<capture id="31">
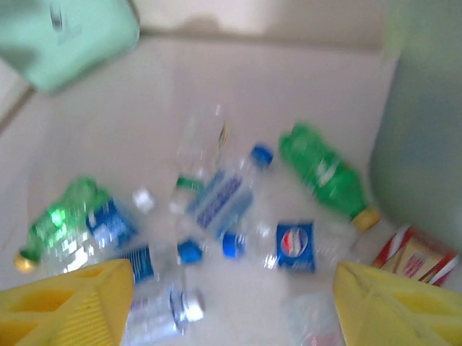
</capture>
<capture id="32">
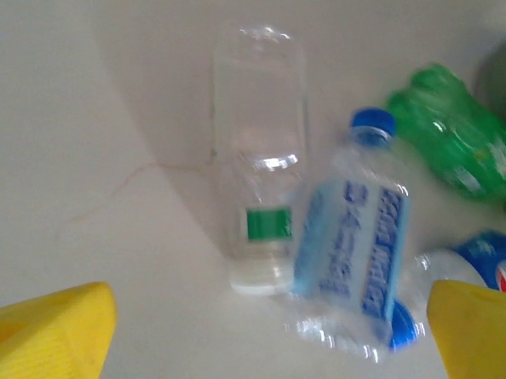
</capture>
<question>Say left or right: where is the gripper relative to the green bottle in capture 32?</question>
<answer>left</answer>
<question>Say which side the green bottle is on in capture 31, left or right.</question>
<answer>right</answer>
